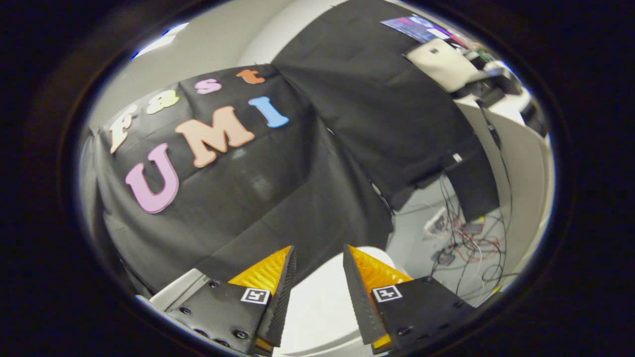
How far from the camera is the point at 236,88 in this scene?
30.59 inches

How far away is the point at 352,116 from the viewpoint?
1.002m

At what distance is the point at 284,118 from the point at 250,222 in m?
0.711

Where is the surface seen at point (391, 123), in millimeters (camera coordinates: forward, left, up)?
(892, -445, 445)

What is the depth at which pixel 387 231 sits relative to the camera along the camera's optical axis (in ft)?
3.377

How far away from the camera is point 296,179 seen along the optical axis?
32.97 inches

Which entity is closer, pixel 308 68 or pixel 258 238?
pixel 258 238

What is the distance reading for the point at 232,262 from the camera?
525mm

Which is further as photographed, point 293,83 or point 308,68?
point 293,83

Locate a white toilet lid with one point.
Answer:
(323,302)

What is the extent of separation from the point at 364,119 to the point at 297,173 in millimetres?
607

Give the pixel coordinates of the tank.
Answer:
(176, 290)

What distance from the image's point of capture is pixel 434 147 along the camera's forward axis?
2.676ft

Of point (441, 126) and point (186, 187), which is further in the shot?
point (441, 126)

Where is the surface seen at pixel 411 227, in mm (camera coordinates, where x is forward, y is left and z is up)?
(886, -572, -312)

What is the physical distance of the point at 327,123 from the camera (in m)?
1.115

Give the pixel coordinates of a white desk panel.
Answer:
(516, 163)

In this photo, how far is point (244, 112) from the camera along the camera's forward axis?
30.05 inches

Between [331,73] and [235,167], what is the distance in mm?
953

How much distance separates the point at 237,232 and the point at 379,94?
1.149m
